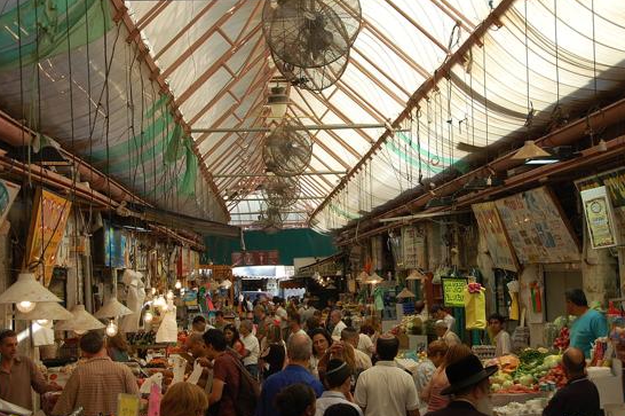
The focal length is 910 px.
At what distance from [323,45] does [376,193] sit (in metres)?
16.9

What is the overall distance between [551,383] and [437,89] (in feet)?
20.5

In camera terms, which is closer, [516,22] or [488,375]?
[488,375]

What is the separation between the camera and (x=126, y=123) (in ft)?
41.4

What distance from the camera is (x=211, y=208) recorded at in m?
28.8

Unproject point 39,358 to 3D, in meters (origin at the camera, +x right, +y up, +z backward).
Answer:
(-3.90, -2.14, -13.03)

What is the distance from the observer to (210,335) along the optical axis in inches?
347

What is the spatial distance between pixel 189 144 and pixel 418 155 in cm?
439

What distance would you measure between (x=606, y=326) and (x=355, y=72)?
9617mm

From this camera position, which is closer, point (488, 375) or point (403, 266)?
point (488, 375)

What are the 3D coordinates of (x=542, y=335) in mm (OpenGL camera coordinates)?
(3531, -1955, -13942)

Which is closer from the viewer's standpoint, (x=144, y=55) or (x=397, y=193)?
(x=144, y=55)

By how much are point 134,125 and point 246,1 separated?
3.02 m

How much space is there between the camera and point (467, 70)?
38.6 feet

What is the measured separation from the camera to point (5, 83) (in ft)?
27.6

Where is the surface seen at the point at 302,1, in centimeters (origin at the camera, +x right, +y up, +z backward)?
(-8, 160, -702)

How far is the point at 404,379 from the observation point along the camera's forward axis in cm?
679

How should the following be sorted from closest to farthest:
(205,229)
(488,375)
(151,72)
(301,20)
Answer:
1. (488,375)
2. (301,20)
3. (151,72)
4. (205,229)

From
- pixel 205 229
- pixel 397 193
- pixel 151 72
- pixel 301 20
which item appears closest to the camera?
pixel 301 20

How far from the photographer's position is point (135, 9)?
1107cm

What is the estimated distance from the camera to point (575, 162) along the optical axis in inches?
384

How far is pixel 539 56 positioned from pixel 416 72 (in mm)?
5307

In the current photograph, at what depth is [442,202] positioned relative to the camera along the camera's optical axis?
14.9m
